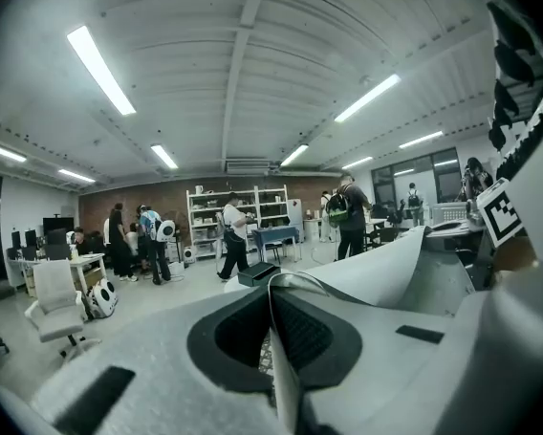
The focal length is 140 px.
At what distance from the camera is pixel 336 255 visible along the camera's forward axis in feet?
10.427

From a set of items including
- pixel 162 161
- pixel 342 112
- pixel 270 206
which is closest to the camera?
pixel 342 112

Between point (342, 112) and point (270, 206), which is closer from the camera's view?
point (342, 112)

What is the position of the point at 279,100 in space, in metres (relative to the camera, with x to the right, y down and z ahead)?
(0.140, -1.870, 1.930)

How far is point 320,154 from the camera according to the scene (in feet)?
14.397

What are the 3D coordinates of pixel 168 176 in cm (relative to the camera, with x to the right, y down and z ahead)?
(-325.4, -130.1, 388.7)

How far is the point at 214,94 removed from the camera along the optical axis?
158.0 cm

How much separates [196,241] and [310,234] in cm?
377.0

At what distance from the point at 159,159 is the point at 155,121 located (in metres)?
1.673

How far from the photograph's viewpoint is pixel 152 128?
6.231 ft

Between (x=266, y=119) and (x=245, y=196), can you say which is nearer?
(x=266, y=119)

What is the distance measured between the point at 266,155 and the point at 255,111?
6.761 ft

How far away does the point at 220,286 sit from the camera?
7.444 ft

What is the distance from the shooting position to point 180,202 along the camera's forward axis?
13.338 feet

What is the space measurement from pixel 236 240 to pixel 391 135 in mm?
4525

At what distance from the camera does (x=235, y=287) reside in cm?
87.4

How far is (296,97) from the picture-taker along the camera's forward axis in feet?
6.168

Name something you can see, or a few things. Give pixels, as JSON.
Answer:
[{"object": "tablecloth", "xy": [382, 270]}]
